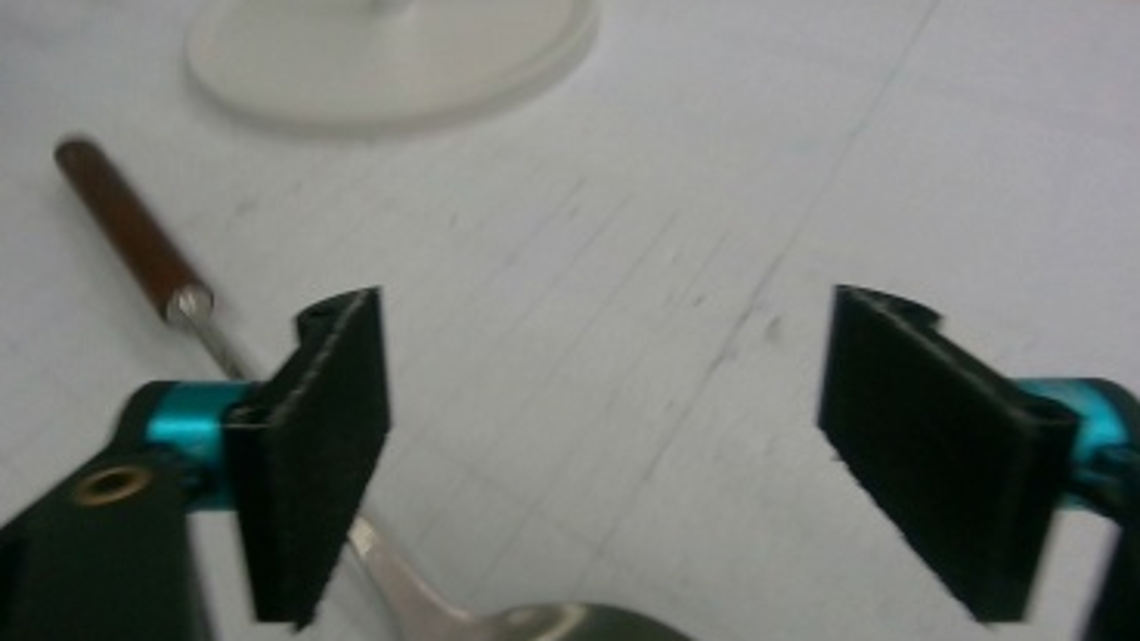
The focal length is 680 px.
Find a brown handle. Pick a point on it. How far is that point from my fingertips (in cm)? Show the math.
Where the fingertips would meet: pixel (588, 344), depth ≈ 11.2 cm
Brown handle: pixel (159, 267), depth ≈ 22.2 cm
Forward = object depth − fingertip depth = 22.2 − 11.2 = 11.0 cm
Right of the fingertips ≈ -13.3 cm
Down from the fingertips ≈ -1.9 cm
Straight-line distance = √(forward² + right² + down²) = √(11.0² + (-13.3)² + (-1.9)²) = 17.4 cm
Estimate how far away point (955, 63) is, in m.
0.302
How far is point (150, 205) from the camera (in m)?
0.265
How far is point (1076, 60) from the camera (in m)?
0.298
